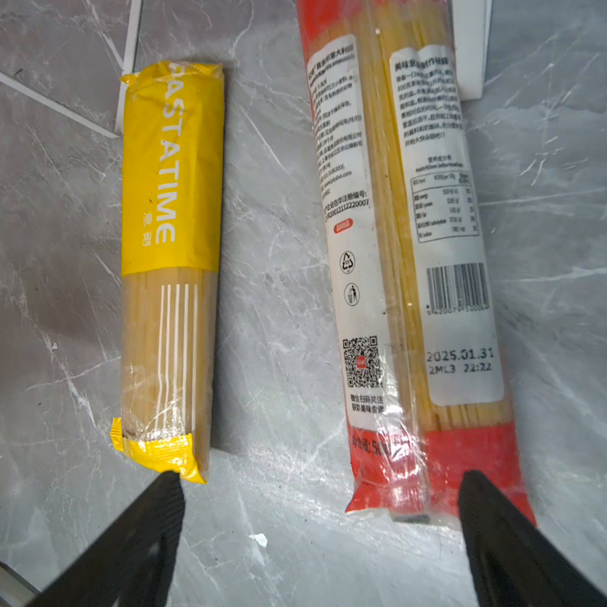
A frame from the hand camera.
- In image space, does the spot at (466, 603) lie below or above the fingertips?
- below
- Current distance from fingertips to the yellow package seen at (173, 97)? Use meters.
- 0.256 m
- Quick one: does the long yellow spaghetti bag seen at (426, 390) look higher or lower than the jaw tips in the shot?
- higher
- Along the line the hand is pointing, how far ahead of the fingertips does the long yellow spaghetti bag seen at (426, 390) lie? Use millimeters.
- 57 mm
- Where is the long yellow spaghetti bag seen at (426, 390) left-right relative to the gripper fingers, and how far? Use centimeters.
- right by 4.4 cm
